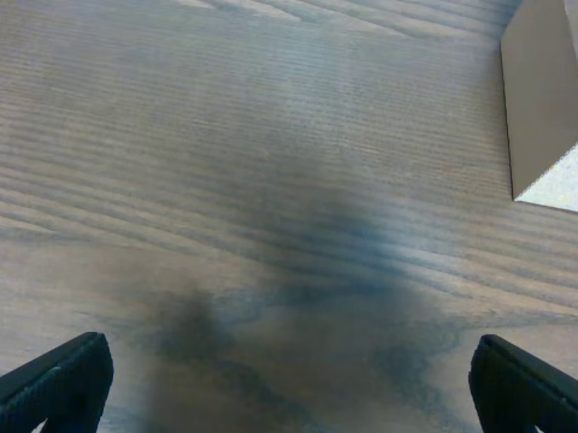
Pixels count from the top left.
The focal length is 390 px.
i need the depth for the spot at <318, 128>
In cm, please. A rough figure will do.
about 23 centimetres
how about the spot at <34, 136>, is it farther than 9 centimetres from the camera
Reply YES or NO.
YES
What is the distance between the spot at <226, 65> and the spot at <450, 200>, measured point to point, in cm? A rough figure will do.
about 16 centimetres
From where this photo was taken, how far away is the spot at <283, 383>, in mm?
about 163 millimetres
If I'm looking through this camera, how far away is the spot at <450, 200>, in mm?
about 208 millimetres
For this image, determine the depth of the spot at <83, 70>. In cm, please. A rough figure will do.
about 24 centimetres
